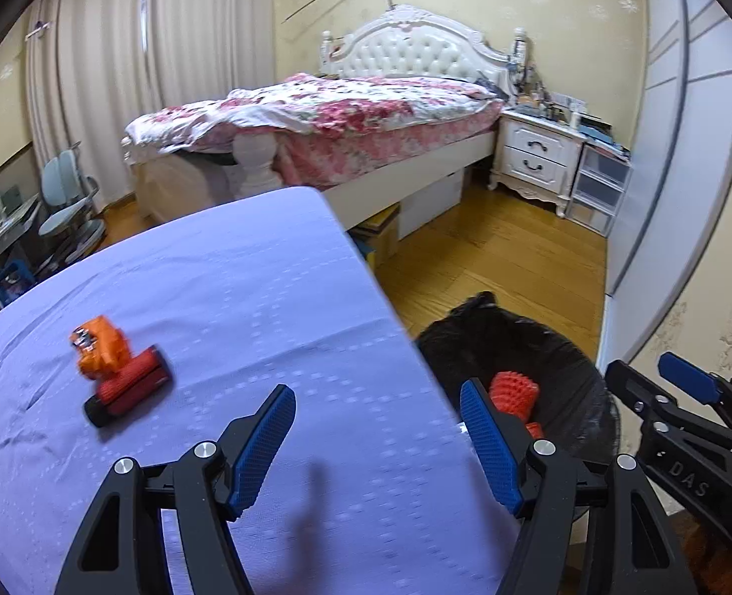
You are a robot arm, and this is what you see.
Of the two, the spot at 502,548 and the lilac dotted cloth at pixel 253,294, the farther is the lilac dotted cloth at pixel 253,294.
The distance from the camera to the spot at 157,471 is 6.6 cm.
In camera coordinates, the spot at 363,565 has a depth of 8.9 cm.
